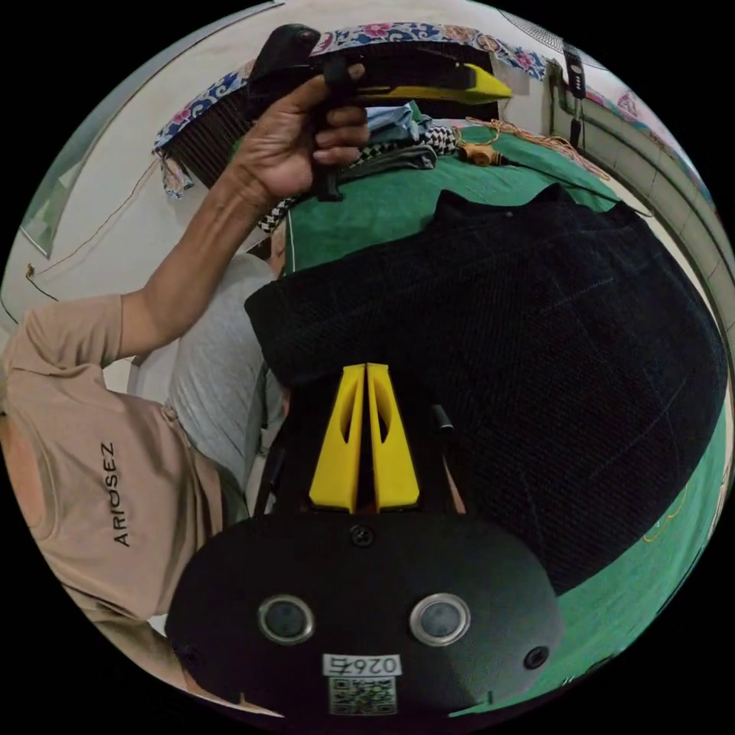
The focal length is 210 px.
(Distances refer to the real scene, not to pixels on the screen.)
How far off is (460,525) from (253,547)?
0.054 metres

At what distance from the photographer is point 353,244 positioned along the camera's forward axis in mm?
302

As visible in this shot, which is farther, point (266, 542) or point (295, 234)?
point (295, 234)

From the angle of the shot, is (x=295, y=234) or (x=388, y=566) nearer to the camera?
(x=388, y=566)

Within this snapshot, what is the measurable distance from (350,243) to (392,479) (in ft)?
1.121

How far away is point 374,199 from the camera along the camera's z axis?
0.327 metres

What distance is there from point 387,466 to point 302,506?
0.100 ft

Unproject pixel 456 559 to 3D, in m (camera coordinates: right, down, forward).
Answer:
(0.021, 0.045, 0.038)

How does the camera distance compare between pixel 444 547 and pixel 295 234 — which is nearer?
pixel 444 547

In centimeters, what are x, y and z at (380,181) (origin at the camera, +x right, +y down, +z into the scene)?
(2.2, -39.3, 34.0)

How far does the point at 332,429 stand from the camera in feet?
0.266

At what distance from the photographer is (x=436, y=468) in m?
0.067

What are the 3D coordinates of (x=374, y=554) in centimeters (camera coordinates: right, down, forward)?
(0.1, 4.3, 4.0)

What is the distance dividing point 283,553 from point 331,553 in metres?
0.012

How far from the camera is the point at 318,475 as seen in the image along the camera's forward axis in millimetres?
65

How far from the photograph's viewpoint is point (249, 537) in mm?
42

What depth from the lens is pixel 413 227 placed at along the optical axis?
0.285 m

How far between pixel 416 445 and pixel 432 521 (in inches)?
1.21

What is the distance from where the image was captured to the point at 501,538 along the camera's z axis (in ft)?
0.133

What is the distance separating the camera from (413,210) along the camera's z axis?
0.977 feet

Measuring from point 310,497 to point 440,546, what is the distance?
4.0 centimetres
